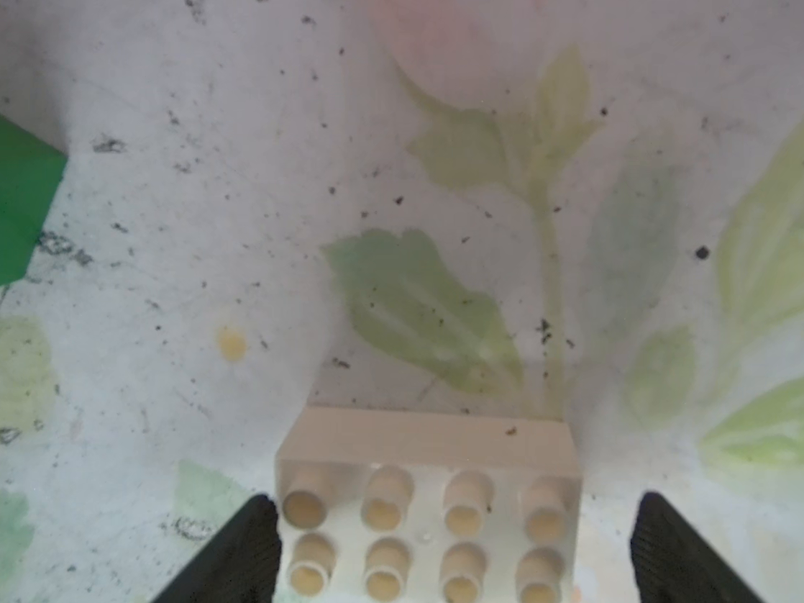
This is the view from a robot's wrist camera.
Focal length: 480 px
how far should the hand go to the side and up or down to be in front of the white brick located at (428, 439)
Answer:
left by 0.007 m, up by 0.004 m
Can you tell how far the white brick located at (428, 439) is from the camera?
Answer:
0.106 m
